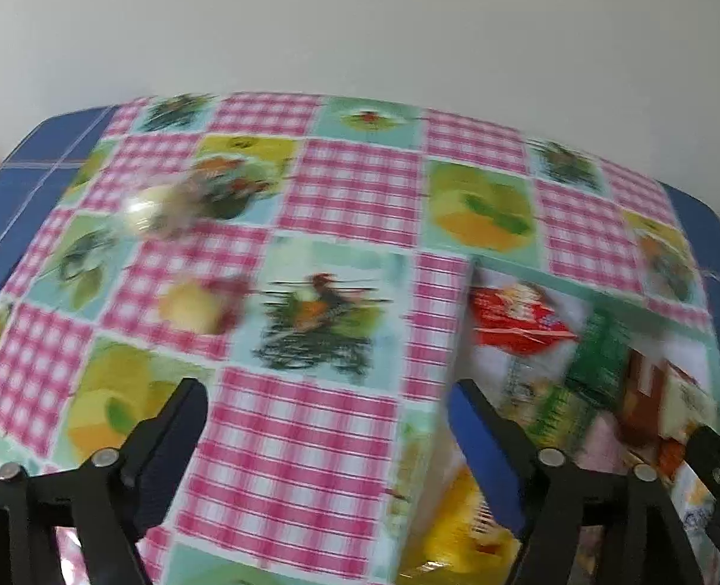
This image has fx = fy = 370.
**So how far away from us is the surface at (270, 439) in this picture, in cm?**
21.8 cm

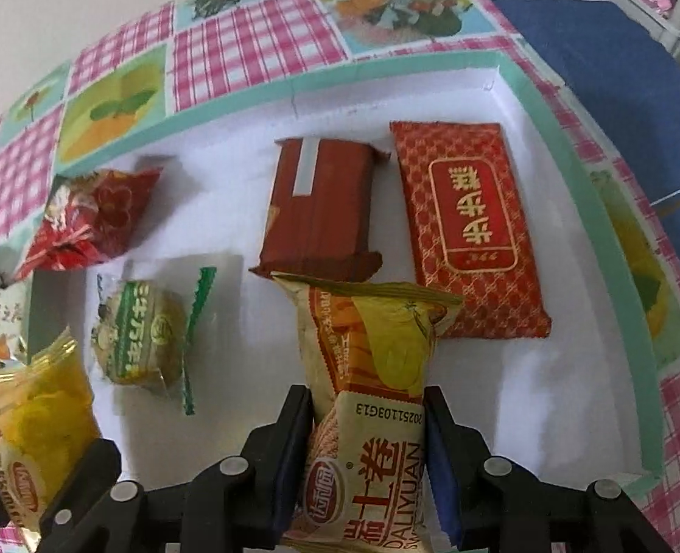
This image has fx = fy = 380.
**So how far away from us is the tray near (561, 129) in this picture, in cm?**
14.9 cm

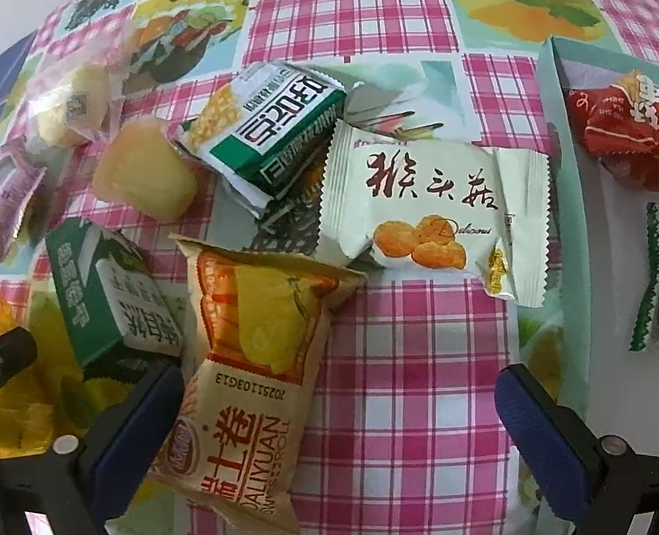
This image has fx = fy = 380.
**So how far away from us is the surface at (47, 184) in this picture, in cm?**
19.8 cm

